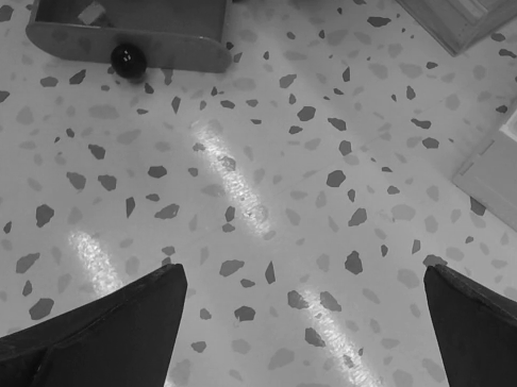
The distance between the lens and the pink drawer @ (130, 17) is 16.0 inches.
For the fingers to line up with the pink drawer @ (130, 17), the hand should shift 6.8 inches left.
